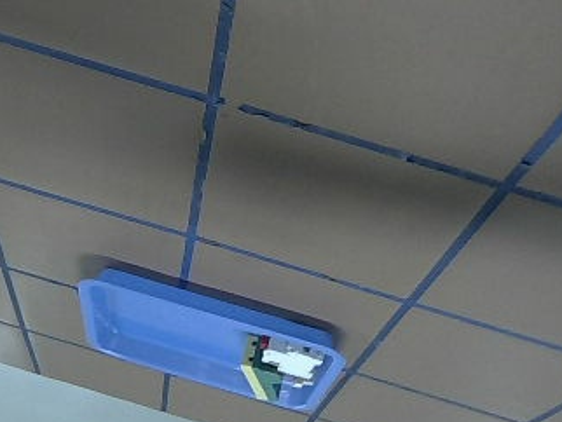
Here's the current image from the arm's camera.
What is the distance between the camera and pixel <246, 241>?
Its depth is about 82.7 cm.

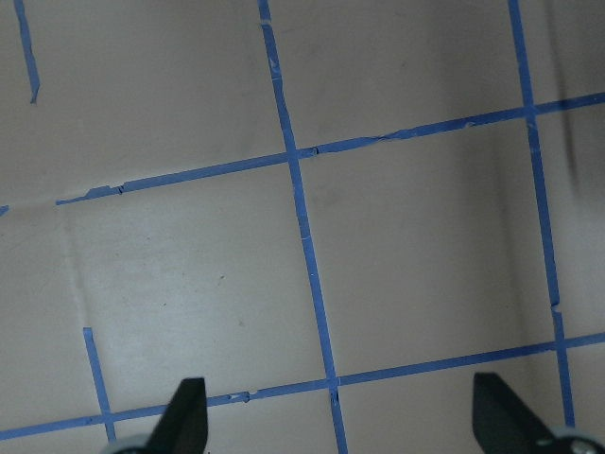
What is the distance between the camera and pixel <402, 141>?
Its depth is about 44.0 cm.

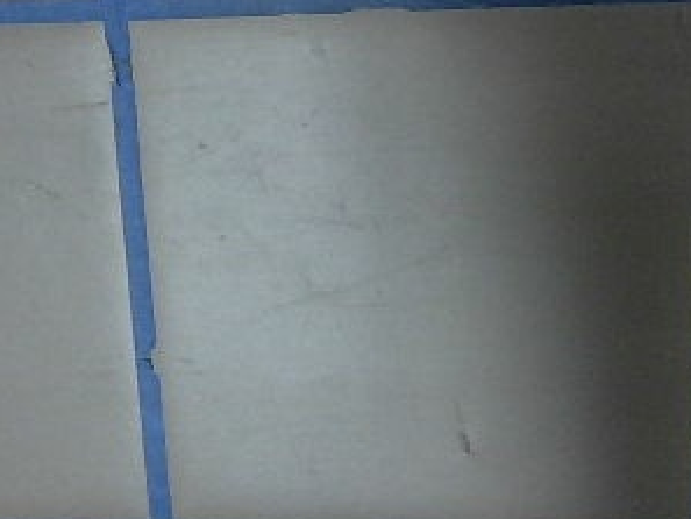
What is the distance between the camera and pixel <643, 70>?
Its depth is about 42.8 cm.

